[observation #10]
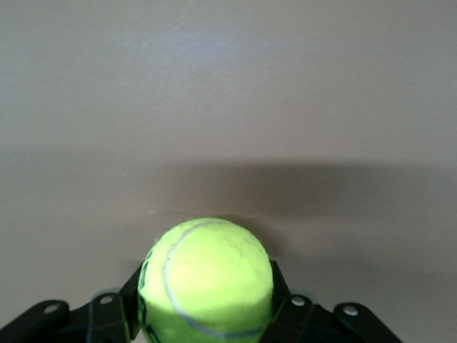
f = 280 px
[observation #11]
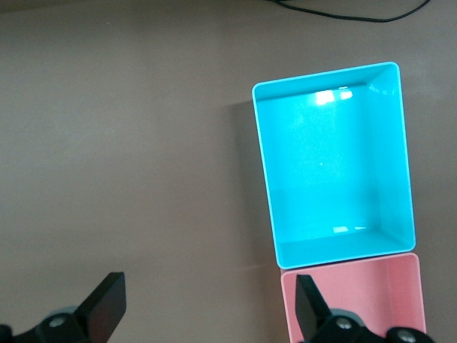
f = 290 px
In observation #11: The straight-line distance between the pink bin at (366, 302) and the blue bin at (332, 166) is 295 millimeters.
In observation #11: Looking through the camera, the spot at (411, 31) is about 552 millimeters away.
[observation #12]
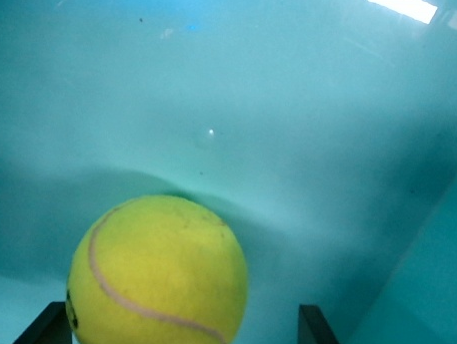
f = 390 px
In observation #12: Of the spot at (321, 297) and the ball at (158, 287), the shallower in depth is the ball at (158, 287).
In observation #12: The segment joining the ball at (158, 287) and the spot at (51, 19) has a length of 101 millimeters.
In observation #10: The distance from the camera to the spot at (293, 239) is 153 millimeters.
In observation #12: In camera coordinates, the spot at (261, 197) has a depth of 169 millimeters.
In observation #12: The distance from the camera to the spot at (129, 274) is 120 millimeters.
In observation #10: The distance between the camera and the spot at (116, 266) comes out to 165 millimeters.
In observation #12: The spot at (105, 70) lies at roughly 144 millimeters from the camera.
